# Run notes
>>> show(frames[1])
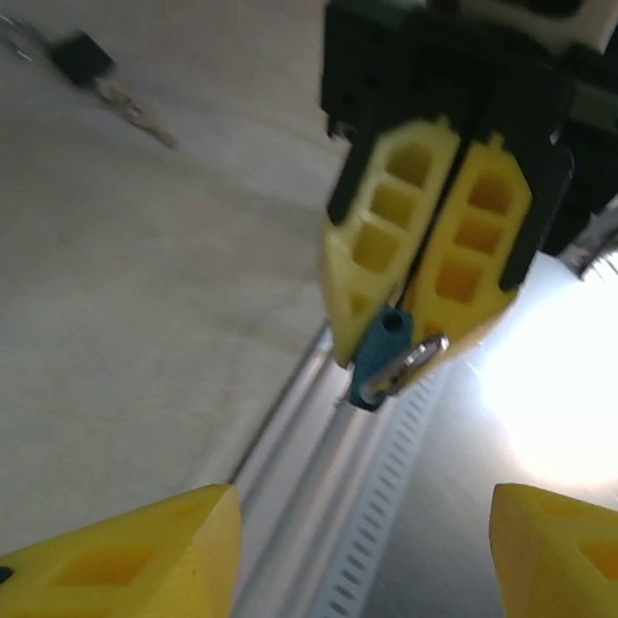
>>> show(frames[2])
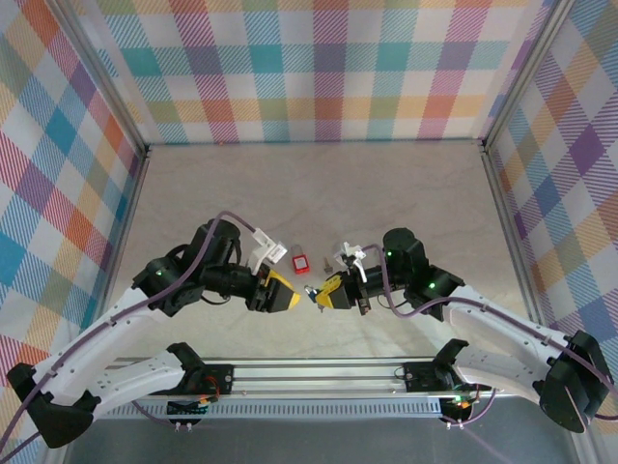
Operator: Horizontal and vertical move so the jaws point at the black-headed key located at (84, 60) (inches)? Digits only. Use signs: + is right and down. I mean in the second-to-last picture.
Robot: [-7.5, -3.1]
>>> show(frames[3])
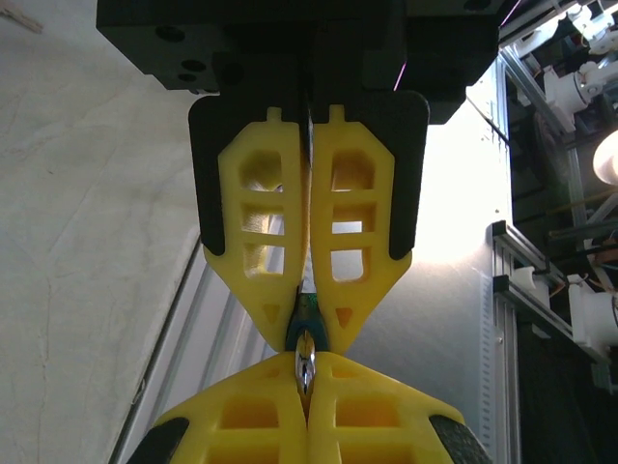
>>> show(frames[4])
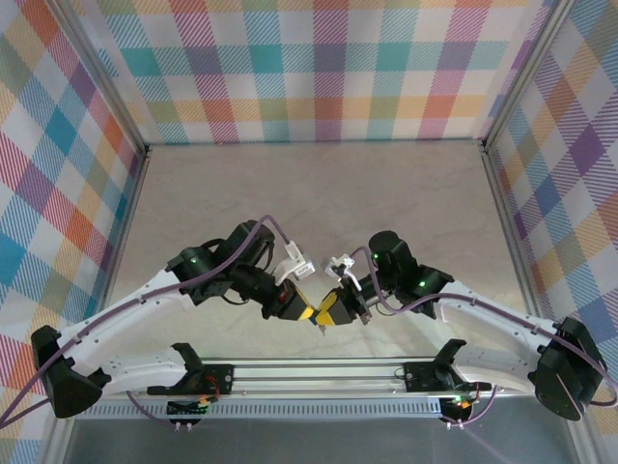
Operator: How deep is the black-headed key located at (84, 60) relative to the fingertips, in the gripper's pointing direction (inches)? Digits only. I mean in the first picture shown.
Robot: 13.0
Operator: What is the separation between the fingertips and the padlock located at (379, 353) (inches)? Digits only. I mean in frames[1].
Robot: 1.5
